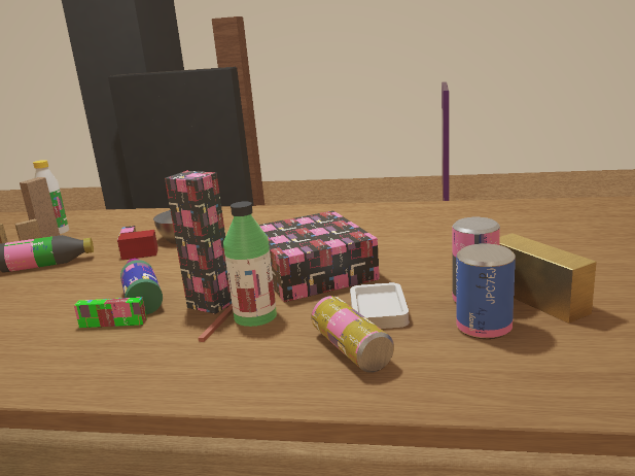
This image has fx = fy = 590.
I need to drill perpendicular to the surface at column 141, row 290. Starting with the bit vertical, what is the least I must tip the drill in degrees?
roughly 90 degrees
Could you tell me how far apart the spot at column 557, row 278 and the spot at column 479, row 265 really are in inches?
roughly 5 inches
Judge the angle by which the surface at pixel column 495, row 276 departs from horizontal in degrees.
roughly 90 degrees
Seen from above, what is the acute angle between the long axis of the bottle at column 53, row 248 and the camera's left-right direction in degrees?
roughly 14 degrees
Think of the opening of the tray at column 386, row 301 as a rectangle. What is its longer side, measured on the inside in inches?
roughly 4 inches
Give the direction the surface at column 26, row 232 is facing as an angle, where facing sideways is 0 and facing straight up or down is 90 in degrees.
roughly 0 degrees
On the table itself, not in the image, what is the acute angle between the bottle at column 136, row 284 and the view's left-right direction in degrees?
roughly 68 degrees
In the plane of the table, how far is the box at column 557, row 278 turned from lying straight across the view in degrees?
roughly 62 degrees
